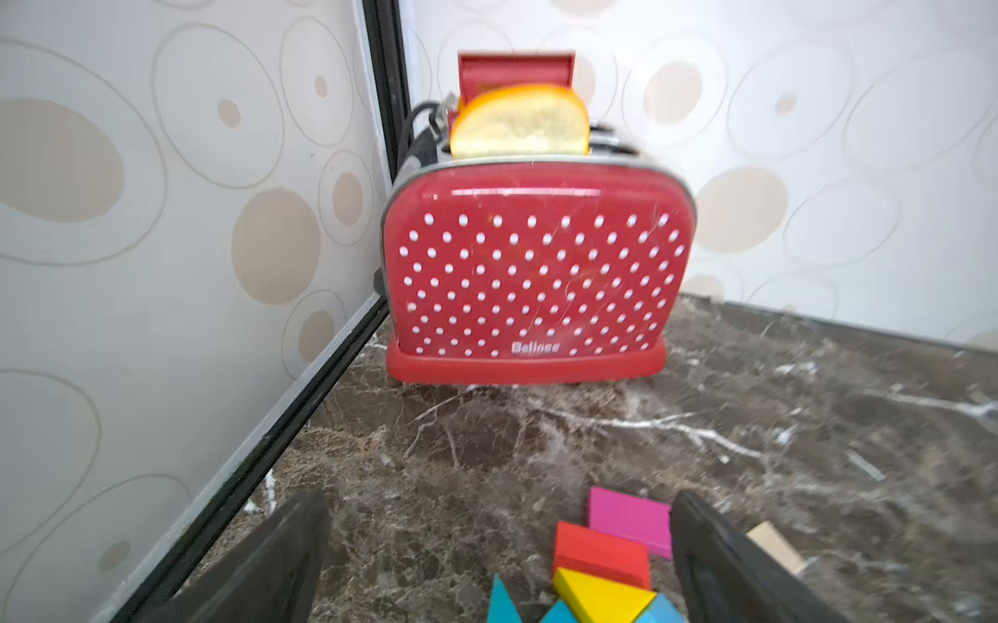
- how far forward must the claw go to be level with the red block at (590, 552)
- 7.5 cm
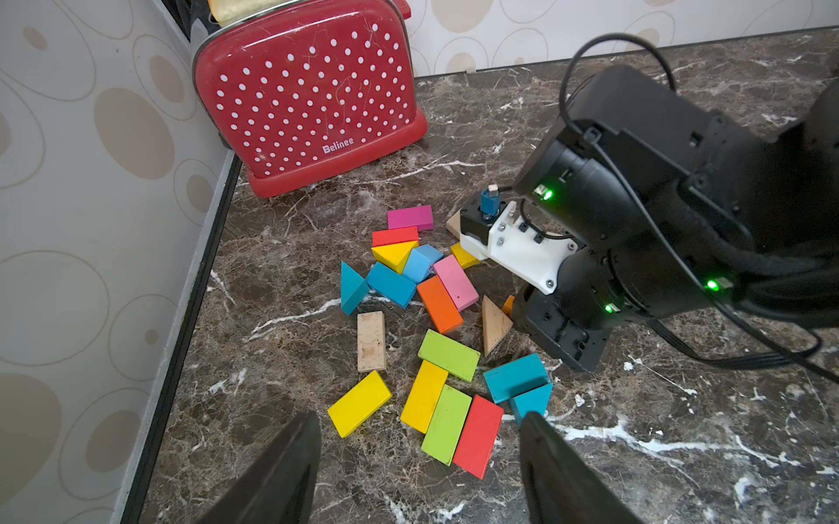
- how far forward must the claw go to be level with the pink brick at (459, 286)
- 23.0 cm
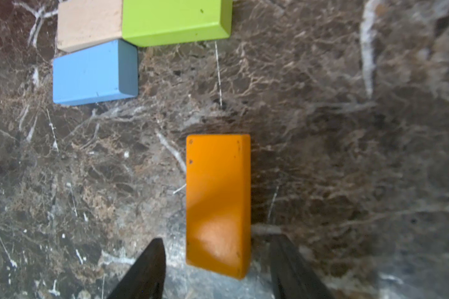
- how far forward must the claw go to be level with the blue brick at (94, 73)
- 6.3 cm
